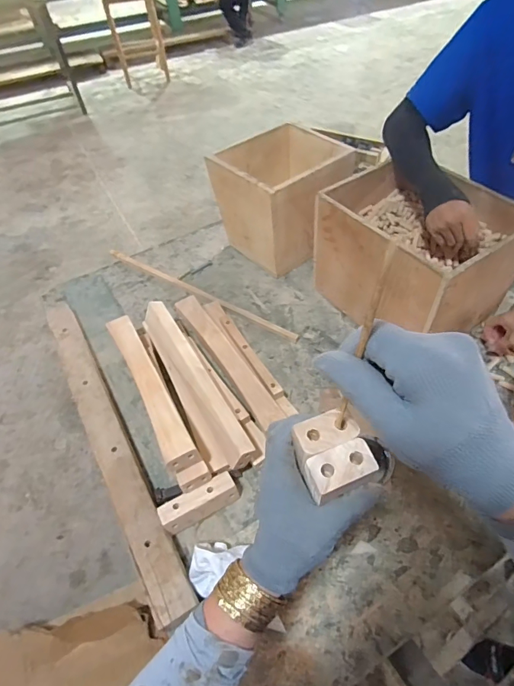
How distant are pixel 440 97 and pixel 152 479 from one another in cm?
94.9

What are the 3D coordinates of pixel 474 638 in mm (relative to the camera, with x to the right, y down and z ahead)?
(520, 710, 876)

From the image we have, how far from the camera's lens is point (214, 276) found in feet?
3.40

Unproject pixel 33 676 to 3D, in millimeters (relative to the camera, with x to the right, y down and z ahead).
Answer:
(-629, 941, 1099)

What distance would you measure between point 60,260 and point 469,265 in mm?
2421

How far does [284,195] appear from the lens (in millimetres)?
837

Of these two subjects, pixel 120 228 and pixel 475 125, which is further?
pixel 120 228

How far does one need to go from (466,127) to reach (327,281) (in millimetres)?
432

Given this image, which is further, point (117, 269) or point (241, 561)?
point (117, 269)

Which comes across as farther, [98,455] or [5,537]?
[5,537]

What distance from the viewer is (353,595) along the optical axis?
0.54 metres

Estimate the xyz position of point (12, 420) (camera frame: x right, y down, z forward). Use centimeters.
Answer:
(-106.6, 34.4, 179.1)

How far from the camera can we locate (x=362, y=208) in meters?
0.88

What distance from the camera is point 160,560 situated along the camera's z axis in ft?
1.86

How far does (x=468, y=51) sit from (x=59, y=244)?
7.934 ft

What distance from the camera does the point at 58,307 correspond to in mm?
947

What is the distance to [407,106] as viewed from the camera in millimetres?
841

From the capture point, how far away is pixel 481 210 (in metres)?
0.76

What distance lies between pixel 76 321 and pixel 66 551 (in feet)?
3.16

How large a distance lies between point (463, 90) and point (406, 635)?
3.257 feet

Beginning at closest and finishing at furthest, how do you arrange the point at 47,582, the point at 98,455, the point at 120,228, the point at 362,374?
the point at 362,374, the point at 98,455, the point at 47,582, the point at 120,228

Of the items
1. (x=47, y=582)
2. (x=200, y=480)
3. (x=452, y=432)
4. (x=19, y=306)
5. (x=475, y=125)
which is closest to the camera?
(x=452, y=432)

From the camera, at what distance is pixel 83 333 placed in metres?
0.91
